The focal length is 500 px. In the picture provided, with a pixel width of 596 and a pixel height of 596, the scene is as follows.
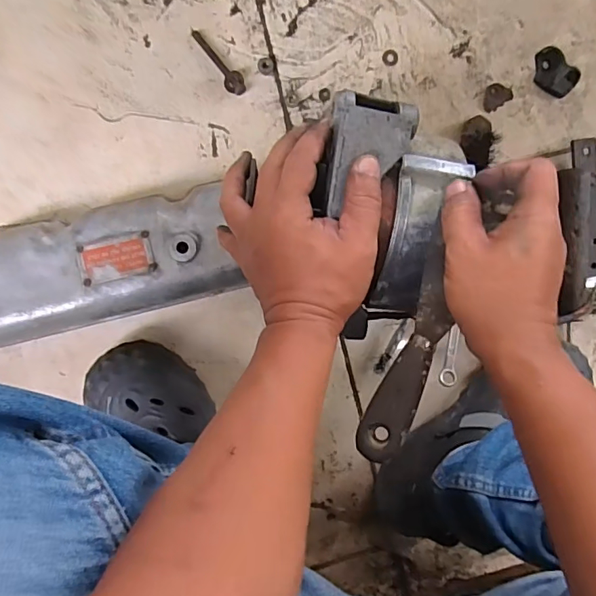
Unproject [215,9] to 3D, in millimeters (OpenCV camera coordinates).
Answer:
(-86, -302, 522)

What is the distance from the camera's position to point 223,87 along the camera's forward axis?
1.737 ft

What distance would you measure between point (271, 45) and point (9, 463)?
47.8 centimetres

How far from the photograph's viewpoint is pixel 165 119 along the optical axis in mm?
532

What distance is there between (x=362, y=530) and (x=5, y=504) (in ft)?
1.633

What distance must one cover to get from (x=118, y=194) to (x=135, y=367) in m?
0.185

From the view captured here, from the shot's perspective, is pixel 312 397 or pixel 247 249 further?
pixel 247 249

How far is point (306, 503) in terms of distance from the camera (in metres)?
0.242

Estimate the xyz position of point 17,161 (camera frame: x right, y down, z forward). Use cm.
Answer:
(-29.1, -14.2, 52.3)

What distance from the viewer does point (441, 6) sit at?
538 millimetres

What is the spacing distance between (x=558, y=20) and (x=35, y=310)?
0.634 m

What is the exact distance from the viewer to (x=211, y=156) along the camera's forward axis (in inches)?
21.33

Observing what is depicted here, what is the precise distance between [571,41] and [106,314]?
58.8 centimetres

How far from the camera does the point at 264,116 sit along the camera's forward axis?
540 millimetres

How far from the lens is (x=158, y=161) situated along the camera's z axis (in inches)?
20.98

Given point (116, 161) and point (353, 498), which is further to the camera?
point (353, 498)

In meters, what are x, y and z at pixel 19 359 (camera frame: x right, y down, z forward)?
(-0.301, 0.067, 0.544)

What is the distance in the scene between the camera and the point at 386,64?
0.543 meters

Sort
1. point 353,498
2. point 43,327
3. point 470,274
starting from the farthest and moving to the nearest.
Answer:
point 353,498 > point 43,327 > point 470,274

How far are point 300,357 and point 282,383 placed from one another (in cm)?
2.2

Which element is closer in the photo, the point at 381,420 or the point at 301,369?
the point at 301,369

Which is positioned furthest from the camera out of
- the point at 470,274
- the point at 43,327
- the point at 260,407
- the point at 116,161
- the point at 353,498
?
the point at 353,498

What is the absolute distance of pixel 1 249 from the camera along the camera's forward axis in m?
0.468
